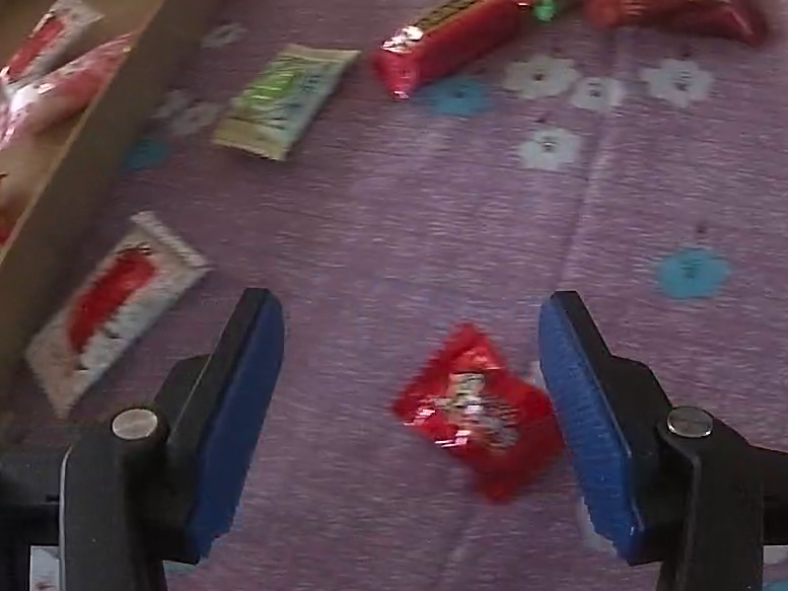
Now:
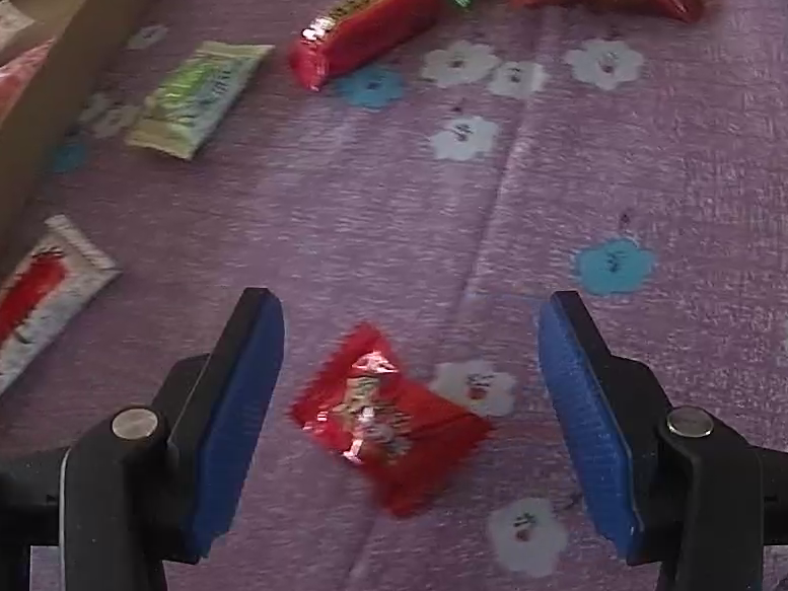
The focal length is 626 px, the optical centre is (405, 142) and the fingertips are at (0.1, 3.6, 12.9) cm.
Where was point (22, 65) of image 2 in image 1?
[96, 60]
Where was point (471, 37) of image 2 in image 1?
[551, 51]
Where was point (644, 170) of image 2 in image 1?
[716, 185]
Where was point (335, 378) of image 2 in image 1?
[438, 374]
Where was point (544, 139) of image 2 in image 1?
[624, 152]
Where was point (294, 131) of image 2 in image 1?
[383, 136]
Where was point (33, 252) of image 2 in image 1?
[118, 249]
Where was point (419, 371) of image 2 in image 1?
[516, 368]
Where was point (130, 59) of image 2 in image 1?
[205, 57]
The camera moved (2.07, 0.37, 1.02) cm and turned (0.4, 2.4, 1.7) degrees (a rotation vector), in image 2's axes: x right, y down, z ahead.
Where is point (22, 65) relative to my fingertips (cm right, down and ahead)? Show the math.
Match in image 1: (96, 60)
Lens distortion: too large to triangulate
Depth by eye ≈ 24.9 cm
Right of the camera ≈ -17.7 cm
Down from the camera ≈ -3.6 cm
Offset = (right, down, depth) − fingertips = (-17.7, -3.6, 24.9) − (0.1, 3.6, 12.9) = (-17.8, -7.2, 12.0) cm
Would closing now pinch that exact spot? no
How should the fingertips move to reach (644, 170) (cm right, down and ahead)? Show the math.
Match in image 1: (716, 185)
Lens distortion: too large to triangulate
Depth by eye ≈ 17.0 cm
Right of the camera ≈ 6.9 cm
Down from the camera ≈ 0.8 cm
Offset = (right, down, depth) − fingertips = (6.9, 0.8, 17.0) − (0.1, 3.6, 12.9) = (6.8, -2.8, 4.1) cm
Would closing now pinch that exact spot? no
